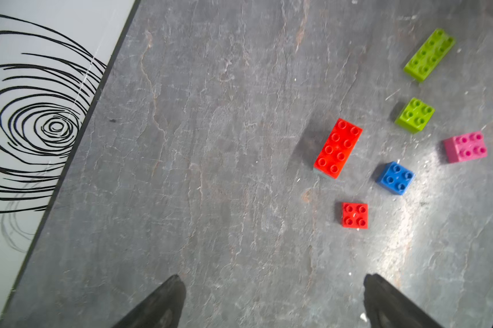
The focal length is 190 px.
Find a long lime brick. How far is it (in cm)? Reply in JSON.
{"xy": [425, 60], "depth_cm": 26.8}
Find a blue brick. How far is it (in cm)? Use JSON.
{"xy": [397, 177], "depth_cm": 25.5}
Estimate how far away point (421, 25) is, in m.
0.282
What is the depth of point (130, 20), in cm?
37.6
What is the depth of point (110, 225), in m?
0.347
